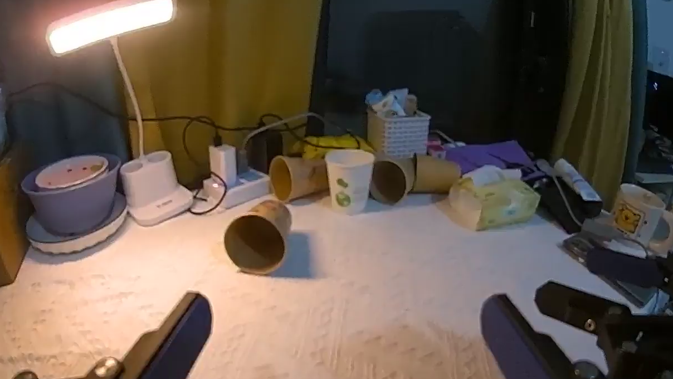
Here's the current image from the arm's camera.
- If the desk lamp seen at [155, 197] slid sideways at a constant speed, which way, right or left, would get it out of the photo later?
= right
- In image terms, which way, right or left, should the gripper shift to go from the desk lamp seen at [155, 197] over to the white cup seen at [350, 169]?
= right
